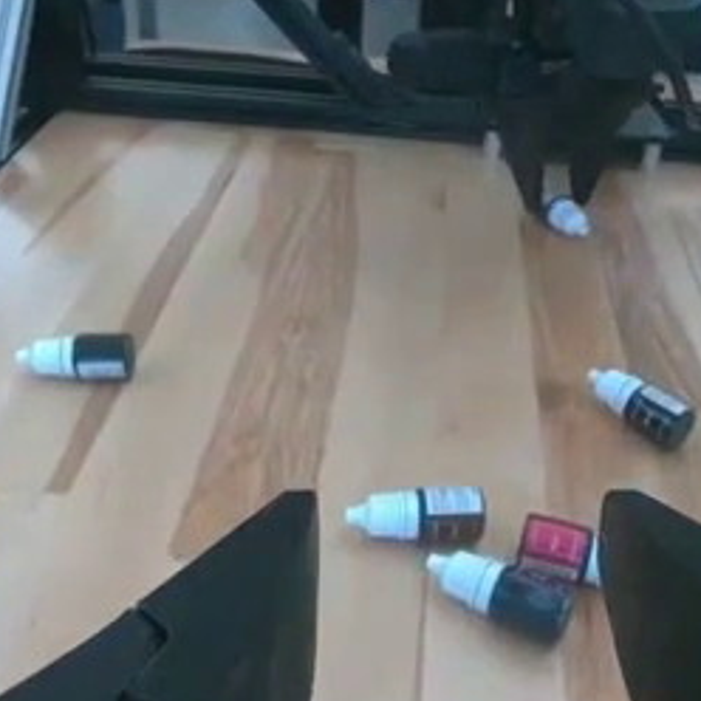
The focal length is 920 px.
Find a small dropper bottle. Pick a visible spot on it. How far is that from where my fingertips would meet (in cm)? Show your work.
Where the fingertips would meet: pixel (462, 524), depth ≈ 10.9 cm
Small dropper bottle: pixel (648, 408), depth ≈ 37.6 cm
Forward = object depth - fingertip depth = 37.6 - 10.9 = 26.7 cm
Right of the fingertips ≈ 10.2 cm
Down from the fingertips ≈ -0.2 cm
Straight-line distance = √(forward² + right² + down²) = √(26.7² + 10.2² + (-0.2)²) = 28.6 cm
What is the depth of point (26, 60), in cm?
62.7
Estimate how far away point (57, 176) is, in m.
0.564
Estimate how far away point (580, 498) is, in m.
0.351
